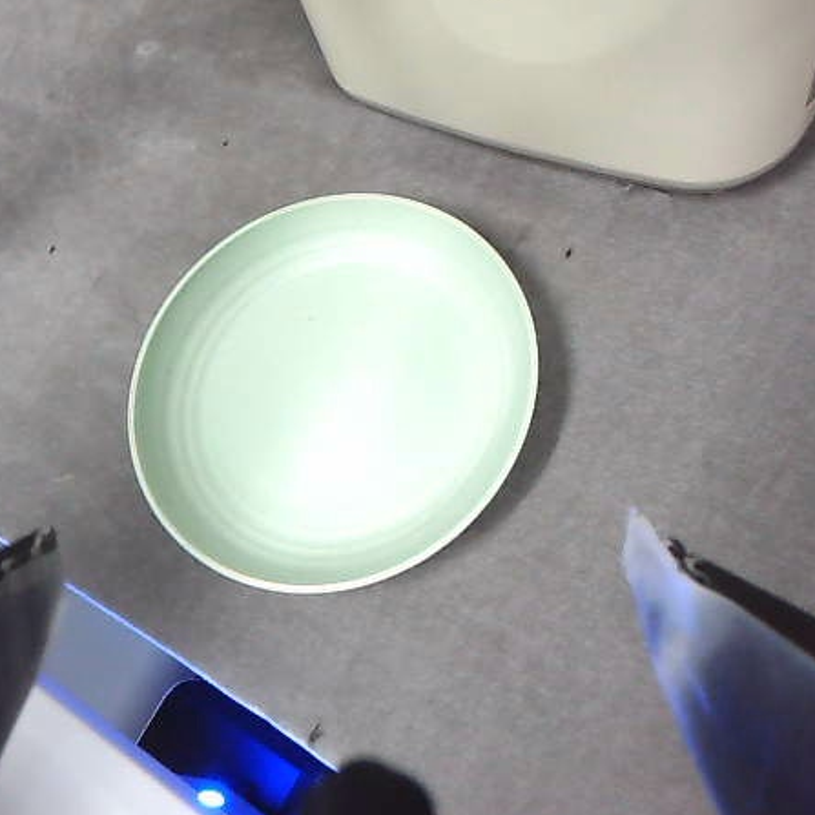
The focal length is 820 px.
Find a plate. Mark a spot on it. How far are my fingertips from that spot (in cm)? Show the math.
Where the fingertips would meet: pixel (351, 550), depth ≈ 13.4 cm
Plate: pixel (334, 392), depth ≈ 39.5 cm
Forward = object depth - fingertip depth = 39.5 - 13.4 = 26.1 cm
Right of the fingertips ≈ -0.8 cm
Down from the fingertips ≈ -2.5 cm
Distance = √(forward² + right² + down²) = √(26.1² + (-0.8)² + (-2.5)²) = 26.2 cm
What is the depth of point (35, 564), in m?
0.116
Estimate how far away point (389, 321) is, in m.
0.396
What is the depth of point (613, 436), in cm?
35.7
